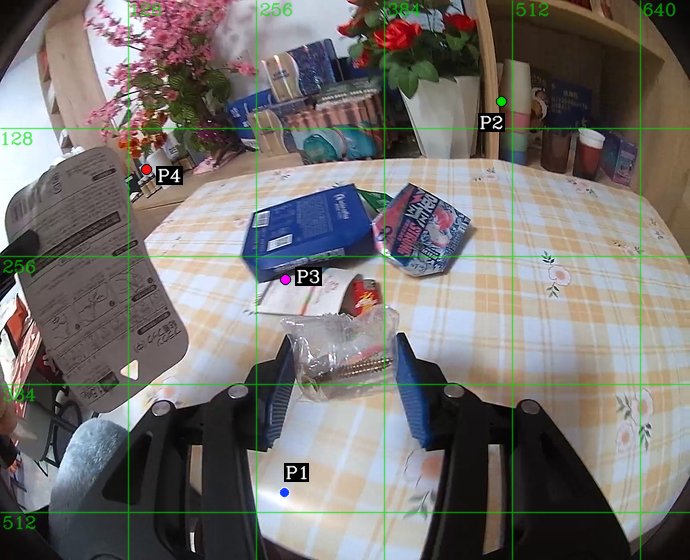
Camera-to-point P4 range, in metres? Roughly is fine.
roughly 1.20 meters
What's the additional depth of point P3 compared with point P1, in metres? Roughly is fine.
roughly 0.14 meters
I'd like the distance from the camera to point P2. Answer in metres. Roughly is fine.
roughly 0.35 meters
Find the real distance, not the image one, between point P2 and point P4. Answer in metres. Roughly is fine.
roughly 1.77 meters
